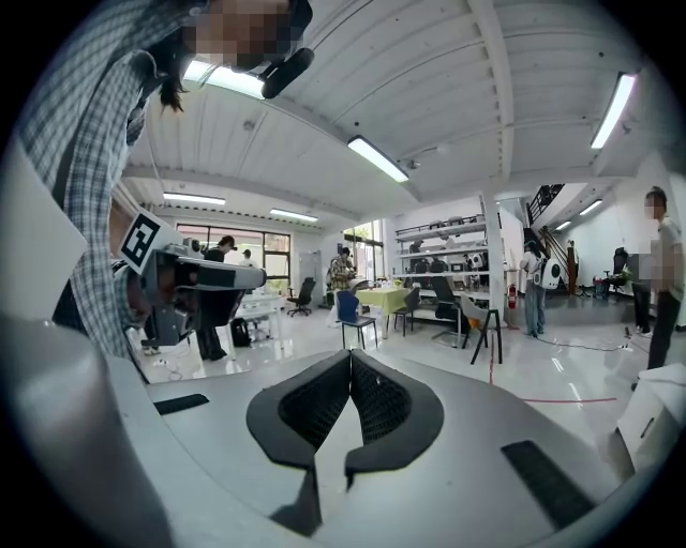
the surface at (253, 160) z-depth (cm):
196.9
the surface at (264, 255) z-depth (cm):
474.9
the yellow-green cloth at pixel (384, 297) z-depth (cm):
237.8
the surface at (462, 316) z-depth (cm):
182.1
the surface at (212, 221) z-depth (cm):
359.0
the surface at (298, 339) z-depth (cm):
248.2
